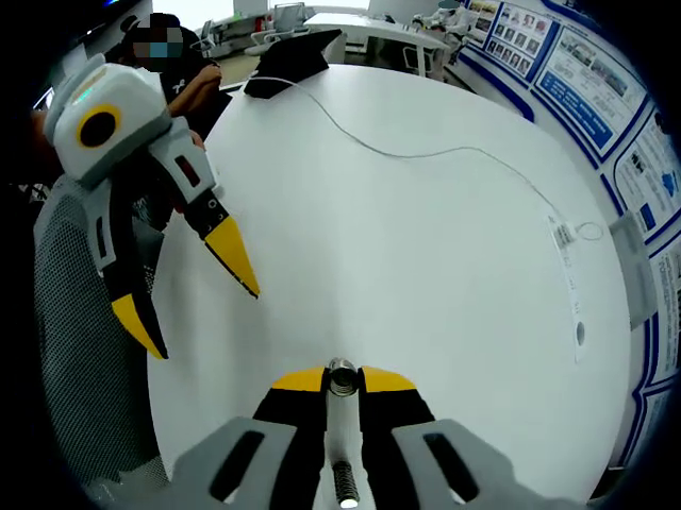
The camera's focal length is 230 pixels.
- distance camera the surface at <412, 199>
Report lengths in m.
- approximately 0.25 meters
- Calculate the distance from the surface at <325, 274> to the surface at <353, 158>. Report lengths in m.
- approximately 0.16 meters
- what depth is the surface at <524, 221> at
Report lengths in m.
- approximately 0.26 meters
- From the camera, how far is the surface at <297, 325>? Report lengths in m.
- approximately 0.18 meters
